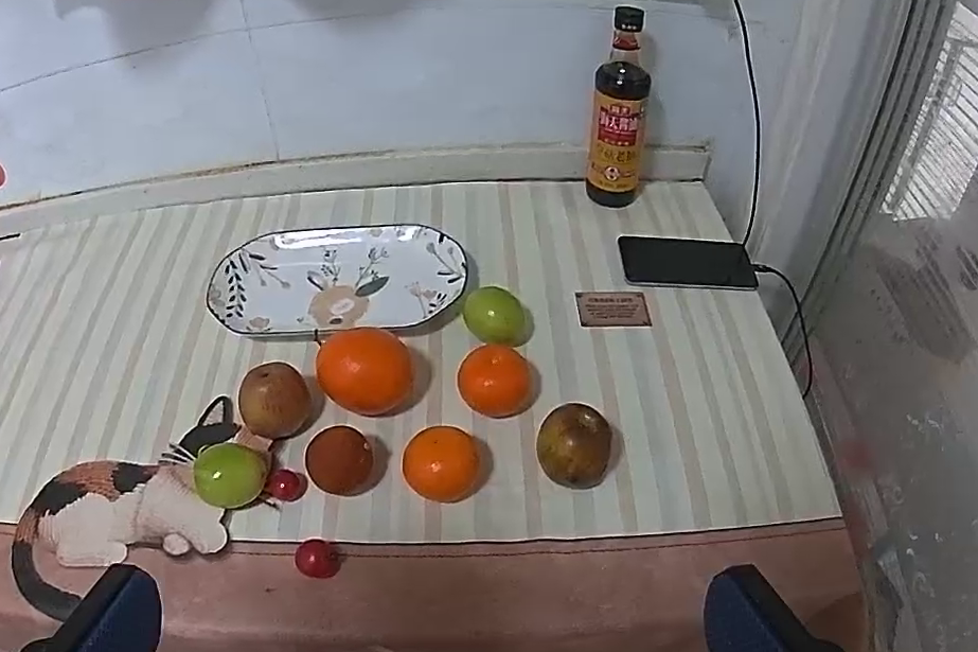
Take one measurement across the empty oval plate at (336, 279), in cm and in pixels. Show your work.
Physical span ≈ 29.1 cm
Edge pixels: (205, 288), (475, 274)
Span in pixels = √((475 - 205)² + (288 - 274)²) = 270 px
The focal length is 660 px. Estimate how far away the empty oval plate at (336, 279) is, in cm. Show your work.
Distance = focal length · physical span / span in pixels = 660 · 29.1 / 270 = 71.1 cm
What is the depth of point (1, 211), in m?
0.809
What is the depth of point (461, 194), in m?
0.792
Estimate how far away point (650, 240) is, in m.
0.714
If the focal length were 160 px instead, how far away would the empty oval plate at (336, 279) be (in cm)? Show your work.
Distance = focal length · physical span / span in pixels = 160 · 29.1 / 270 = 17.2 cm
